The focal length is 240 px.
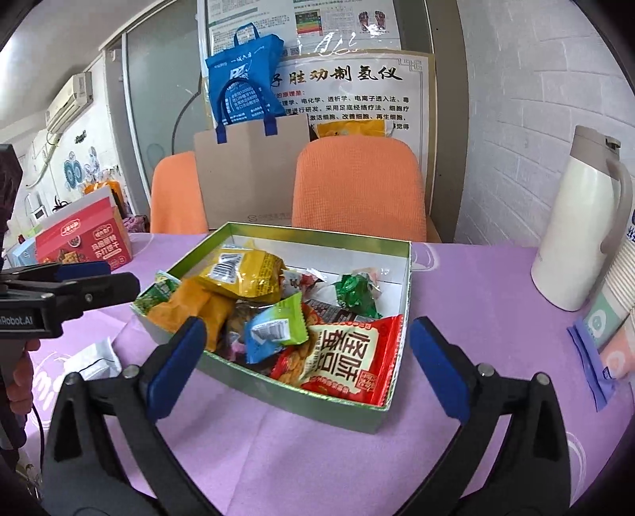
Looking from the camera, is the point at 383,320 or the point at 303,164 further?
the point at 303,164

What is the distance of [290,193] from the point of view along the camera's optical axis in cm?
78.3

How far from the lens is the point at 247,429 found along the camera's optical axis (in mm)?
169

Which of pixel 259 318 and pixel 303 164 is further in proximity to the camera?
pixel 303 164

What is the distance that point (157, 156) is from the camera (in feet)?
3.763

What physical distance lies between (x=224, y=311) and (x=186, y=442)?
139 millimetres

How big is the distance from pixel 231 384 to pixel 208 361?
3.7 centimetres

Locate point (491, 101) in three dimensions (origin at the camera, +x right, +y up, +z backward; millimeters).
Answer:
(565, 453, -479)

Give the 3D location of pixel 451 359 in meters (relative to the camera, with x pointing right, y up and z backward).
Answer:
(0.053, -0.040, -0.071)

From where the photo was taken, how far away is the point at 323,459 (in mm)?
142

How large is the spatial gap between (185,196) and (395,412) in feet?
3.248

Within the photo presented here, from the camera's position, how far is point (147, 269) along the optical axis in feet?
1.331

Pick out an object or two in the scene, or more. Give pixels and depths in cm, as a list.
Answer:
- cardboard box (349, 409): 13.2 cm
- purple cloth (476, 285): 28.6 cm

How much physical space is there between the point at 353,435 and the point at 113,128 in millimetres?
1882

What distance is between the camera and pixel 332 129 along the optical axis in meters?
0.855

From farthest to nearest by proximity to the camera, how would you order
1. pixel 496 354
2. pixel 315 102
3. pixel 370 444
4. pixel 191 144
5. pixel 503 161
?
pixel 191 144
pixel 315 102
pixel 503 161
pixel 496 354
pixel 370 444

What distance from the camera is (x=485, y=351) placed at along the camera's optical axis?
0.649 feet

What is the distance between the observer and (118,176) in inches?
50.76
